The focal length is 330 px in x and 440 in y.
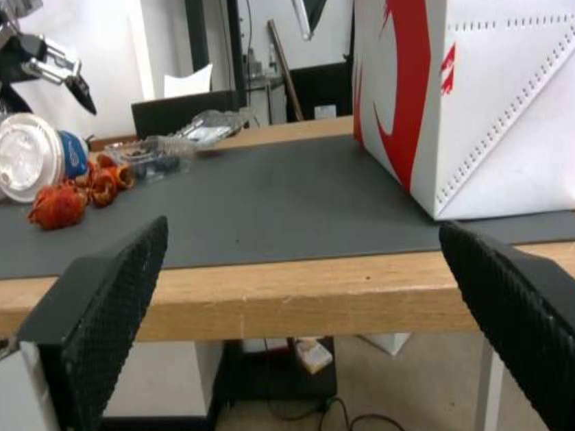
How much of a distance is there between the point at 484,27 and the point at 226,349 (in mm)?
1397

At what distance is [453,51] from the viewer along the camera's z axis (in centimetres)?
21.3

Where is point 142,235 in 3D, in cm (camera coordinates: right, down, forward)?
(-4.6, 0.5, 10.4)

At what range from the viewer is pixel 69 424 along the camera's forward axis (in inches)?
2.85

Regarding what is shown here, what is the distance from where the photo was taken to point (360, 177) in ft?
1.194

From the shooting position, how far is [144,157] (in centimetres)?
47.0

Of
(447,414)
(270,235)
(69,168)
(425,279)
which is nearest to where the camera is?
(425,279)

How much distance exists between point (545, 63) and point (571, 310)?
18.9 cm

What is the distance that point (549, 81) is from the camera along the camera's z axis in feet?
0.711

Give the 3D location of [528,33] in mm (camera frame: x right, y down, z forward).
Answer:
(149, -85, 210)

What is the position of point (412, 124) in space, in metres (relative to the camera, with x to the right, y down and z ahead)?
(0.099, -0.054, 0.267)

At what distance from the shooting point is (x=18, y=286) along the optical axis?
0.825ft

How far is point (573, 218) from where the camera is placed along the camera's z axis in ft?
0.747

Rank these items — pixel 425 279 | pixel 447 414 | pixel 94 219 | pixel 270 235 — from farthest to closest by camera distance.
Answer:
pixel 447 414, pixel 94 219, pixel 270 235, pixel 425 279

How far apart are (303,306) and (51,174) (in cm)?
41.4

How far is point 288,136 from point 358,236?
414 millimetres

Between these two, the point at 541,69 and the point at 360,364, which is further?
the point at 360,364

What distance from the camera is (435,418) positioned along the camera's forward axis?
112.4 centimetres

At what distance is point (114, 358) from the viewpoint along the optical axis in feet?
0.282

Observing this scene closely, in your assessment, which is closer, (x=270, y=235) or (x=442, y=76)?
(x=442, y=76)

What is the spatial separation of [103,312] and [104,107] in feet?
2.918

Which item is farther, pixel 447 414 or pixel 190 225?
pixel 447 414

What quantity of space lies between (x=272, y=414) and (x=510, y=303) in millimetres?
1231
